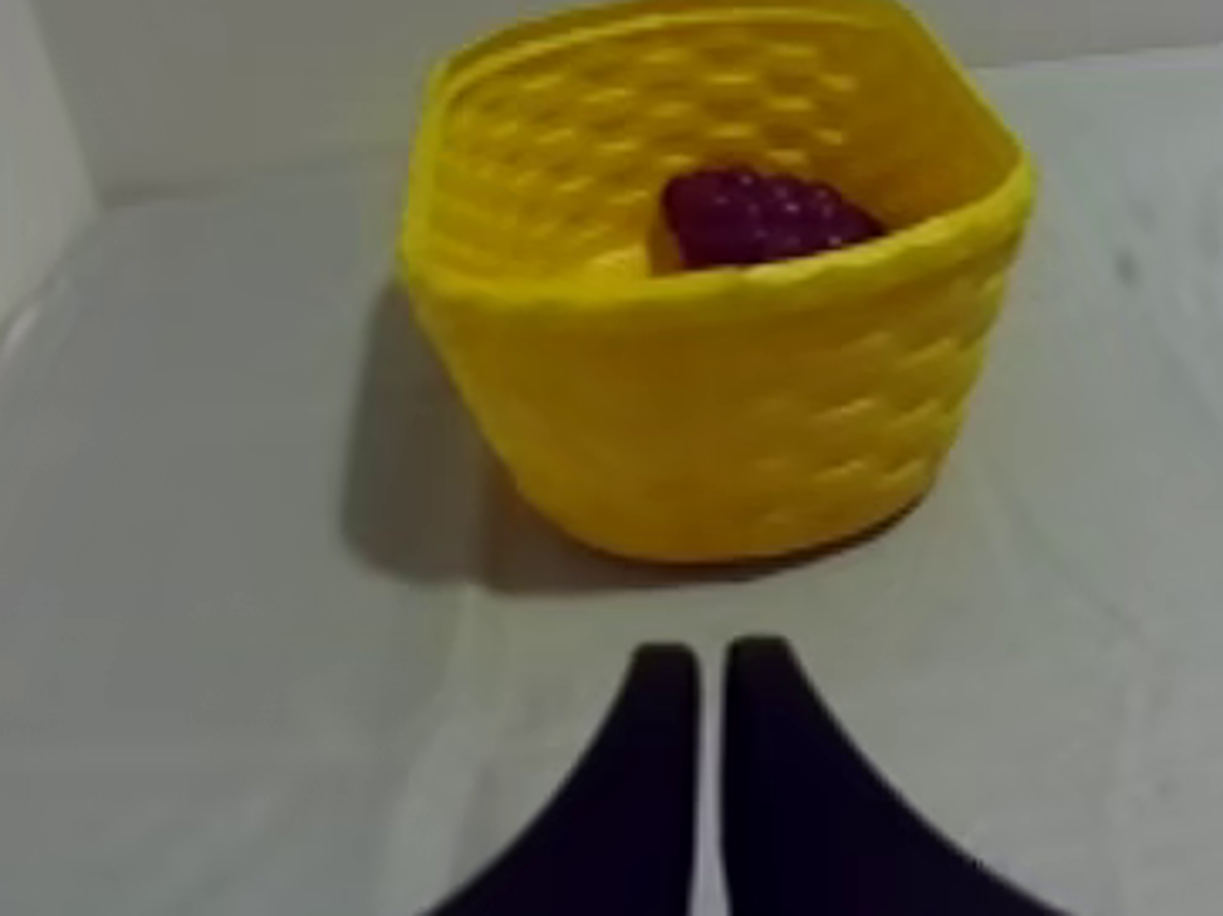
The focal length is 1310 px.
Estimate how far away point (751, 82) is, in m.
0.521
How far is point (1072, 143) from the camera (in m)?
0.585
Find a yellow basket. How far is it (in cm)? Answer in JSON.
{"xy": [714, 407], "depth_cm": 35.7}
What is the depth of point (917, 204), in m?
0.462
